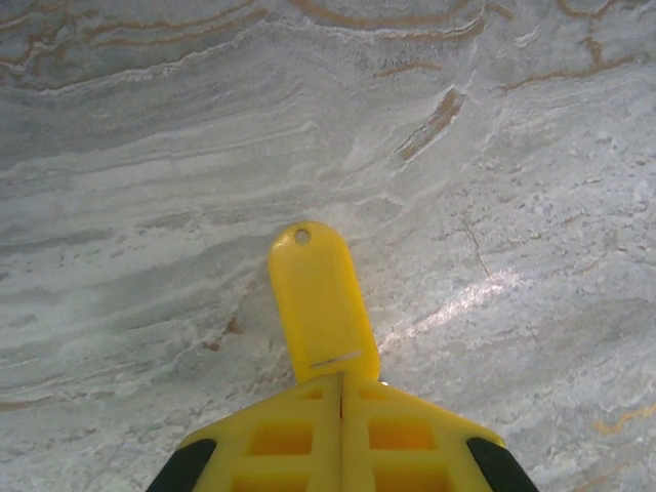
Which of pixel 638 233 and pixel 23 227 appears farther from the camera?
pixel 638 233

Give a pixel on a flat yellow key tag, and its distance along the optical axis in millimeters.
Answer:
[318, 302], 106 millimeters

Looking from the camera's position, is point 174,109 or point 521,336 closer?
point 174,109

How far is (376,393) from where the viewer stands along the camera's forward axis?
80 mm

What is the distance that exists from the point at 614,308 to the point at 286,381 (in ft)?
0.345

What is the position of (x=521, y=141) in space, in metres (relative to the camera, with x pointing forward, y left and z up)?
(0.114, -0.054, 0.030)

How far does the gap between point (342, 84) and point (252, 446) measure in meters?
0.086

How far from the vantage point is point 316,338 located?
0.350ft

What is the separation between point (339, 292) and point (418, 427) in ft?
0.142

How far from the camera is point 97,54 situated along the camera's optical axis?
96 mm

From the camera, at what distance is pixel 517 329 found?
0.122m

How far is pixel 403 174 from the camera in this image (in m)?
0.111

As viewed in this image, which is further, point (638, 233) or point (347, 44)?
point (638, 233)

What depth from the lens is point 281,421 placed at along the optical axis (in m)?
0.071

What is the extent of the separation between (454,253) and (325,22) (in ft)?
0.234

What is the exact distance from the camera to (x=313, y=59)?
0.103 metres

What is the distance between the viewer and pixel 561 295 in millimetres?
123

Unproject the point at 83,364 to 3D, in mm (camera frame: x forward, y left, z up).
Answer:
(105, 66, -31)
